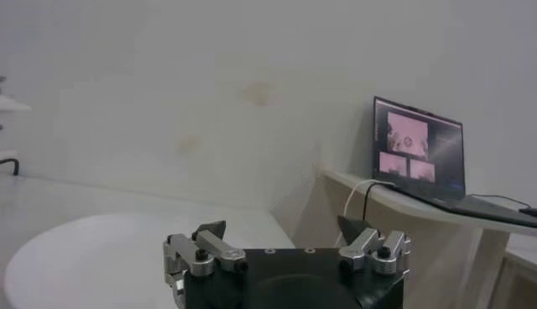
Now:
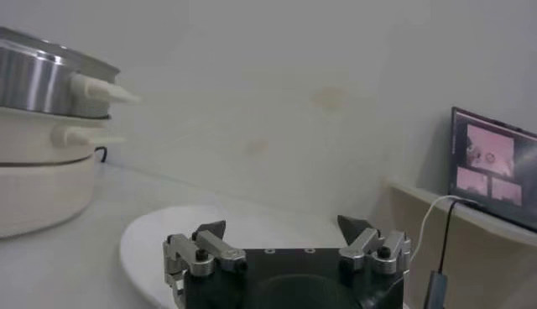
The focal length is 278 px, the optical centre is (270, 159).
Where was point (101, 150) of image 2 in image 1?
[11, 163]
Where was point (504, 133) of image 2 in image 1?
[419, 118]
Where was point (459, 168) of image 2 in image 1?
[381, 153]
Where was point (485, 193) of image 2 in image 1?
[404, 174]
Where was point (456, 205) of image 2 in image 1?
[373, 188]
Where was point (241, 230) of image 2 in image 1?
[165, 232]
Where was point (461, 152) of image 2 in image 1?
[383, 138]
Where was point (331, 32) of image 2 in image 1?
[253, 27]
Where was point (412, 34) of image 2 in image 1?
[332, 29]
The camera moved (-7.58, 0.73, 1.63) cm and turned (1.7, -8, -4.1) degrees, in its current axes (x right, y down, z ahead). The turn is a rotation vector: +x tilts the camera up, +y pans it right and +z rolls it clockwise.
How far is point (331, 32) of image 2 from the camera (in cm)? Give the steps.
Same point in image 1: (253, 27)
Lens distortion: small
Corrected for the turn = (253, 27) rotated by (-1.7, 8, 4.1) degrees = (301, 37)
Parallax in x = 301 - 331 = -30 px
Pixels from centre = 301 - 270 = 31 px
Depth = (focal length · move right - pixels from centre · move ahead) / parallax = (278 · (-7.58) - 31 · 1.63) / (-30) = (-2107.24 - 50.53) / (-30) = -2157.77 / (-30) = 71.9 cm
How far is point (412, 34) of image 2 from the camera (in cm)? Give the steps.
Same point in image 1: (332, 29)
Lens distortion: small
Corrected for the turn = (332, 29) rotated by (-1.7, 8, 4.1) degrees = (382, 40)
Parallax in x = 382 - 412 = -30 px
Pixels from centre = 382 - 270 = 112 px
Depth = (focal length · move right - pixels from centre · move ahead) / parallax = (278 · (-7.58) - 112 · 1.63) / (-30) = (-2107.24 - 182.56) / (-30) = -2289.8 / (-30) = 76.3 cm
